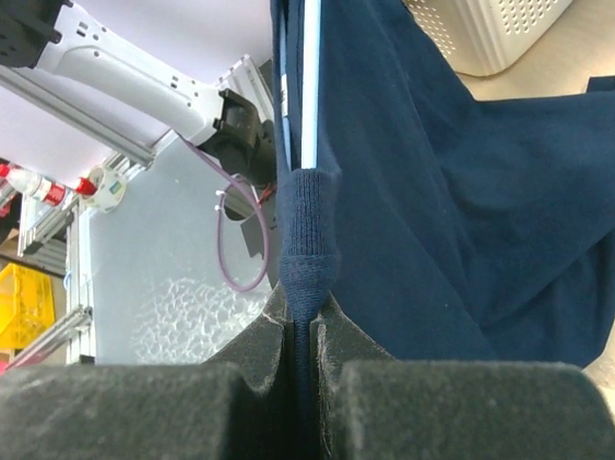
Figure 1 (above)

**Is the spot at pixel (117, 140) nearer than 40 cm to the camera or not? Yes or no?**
No

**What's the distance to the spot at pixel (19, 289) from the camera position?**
245.8 cm

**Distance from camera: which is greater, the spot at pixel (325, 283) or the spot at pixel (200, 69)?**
The spot at pixel (200, 69)

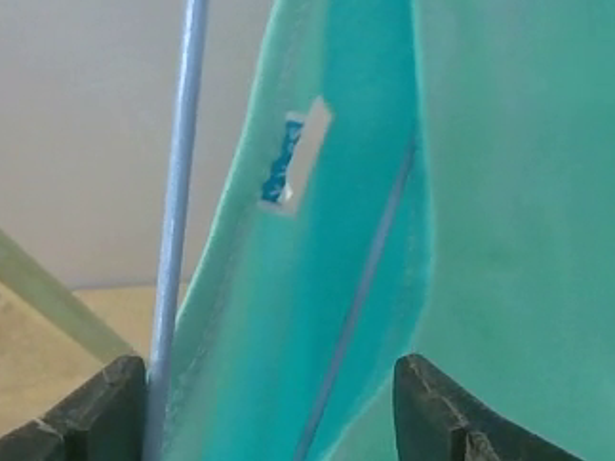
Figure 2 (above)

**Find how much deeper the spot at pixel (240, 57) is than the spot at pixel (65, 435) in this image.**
36.6 cm

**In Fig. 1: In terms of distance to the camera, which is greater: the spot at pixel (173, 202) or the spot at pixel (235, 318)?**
The spot at pixel (173, 202)

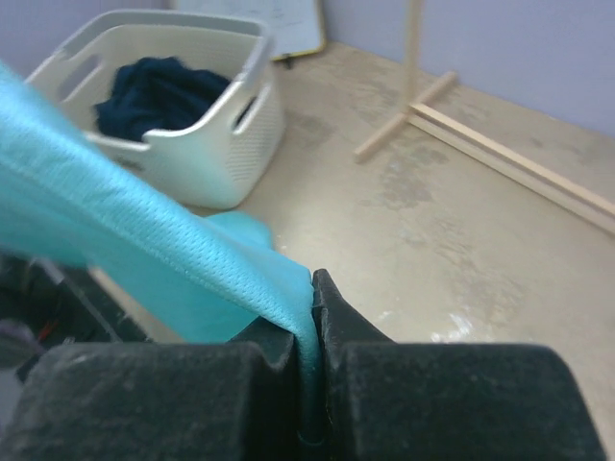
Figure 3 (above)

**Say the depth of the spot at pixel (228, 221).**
62.1 cm

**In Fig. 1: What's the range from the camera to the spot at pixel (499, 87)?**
51.3 cm

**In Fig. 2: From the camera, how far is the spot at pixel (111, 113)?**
51.0 cm

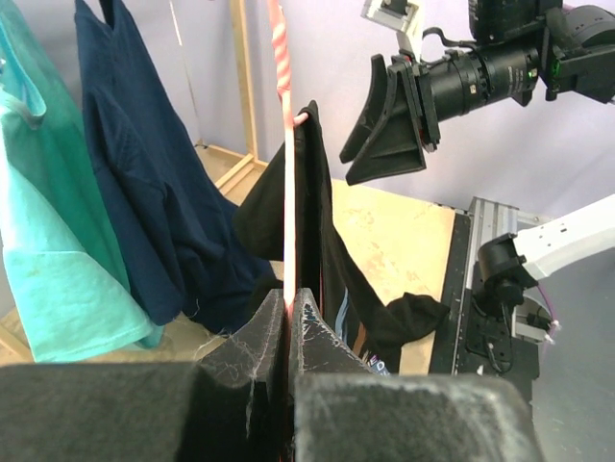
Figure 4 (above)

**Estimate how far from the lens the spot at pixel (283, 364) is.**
9.9 cm

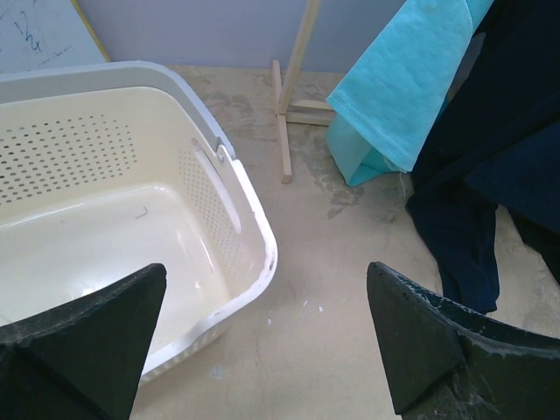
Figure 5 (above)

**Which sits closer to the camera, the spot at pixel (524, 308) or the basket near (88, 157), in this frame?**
The basket near (88, 157)

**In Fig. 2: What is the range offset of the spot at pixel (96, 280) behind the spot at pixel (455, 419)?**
59.8 cm

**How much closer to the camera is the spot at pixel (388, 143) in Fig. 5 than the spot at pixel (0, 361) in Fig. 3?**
22.7 cm

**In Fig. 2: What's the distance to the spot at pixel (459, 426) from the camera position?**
10.3 cm

